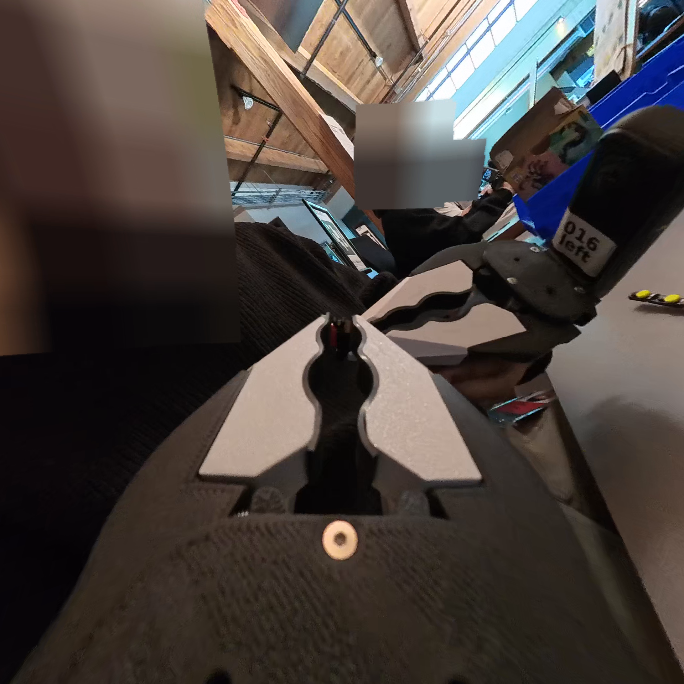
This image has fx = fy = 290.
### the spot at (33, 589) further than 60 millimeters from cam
Yes.

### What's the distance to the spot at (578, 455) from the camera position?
About 248 millimeters.

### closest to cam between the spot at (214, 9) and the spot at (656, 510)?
The spot at (656, 510).

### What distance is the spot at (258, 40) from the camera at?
About 1826 millimeters.

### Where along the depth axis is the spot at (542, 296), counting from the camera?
About 174 millimeters.

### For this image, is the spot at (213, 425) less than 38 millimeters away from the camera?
No.

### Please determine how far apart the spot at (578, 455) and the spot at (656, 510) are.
About 117 millimeters.

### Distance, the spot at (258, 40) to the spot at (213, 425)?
About 2660 millimeters.

